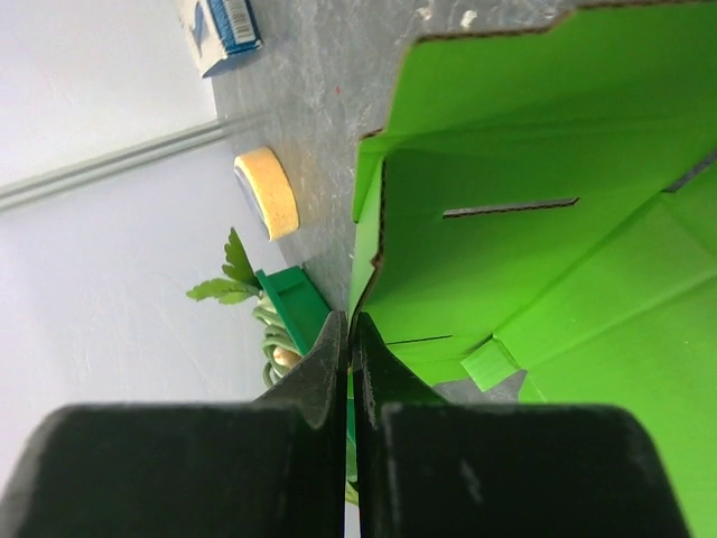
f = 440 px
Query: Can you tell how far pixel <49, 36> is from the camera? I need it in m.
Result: Somewhere near 0.500m.
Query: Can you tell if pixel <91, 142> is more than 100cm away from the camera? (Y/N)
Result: N
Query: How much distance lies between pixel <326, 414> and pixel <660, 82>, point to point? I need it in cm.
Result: About 8.8cm, straight-line.
